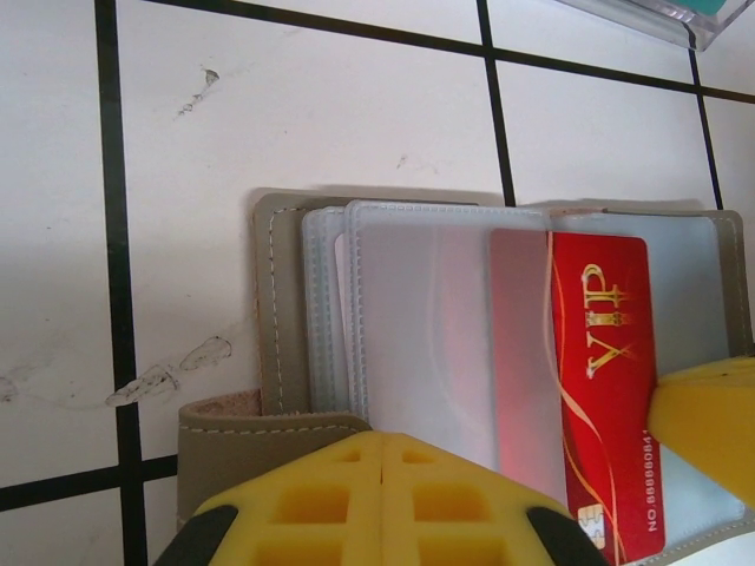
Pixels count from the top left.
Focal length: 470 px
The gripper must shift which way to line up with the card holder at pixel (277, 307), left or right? Hmm, left.
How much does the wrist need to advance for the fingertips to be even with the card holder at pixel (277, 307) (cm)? About 1.8cm, forward only.
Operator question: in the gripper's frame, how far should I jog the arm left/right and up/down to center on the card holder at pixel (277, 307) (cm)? Move 2.2cm to the left and 2.4cm up.
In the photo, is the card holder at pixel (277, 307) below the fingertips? No.
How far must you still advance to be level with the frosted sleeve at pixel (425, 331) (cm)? 2.0cm or so.
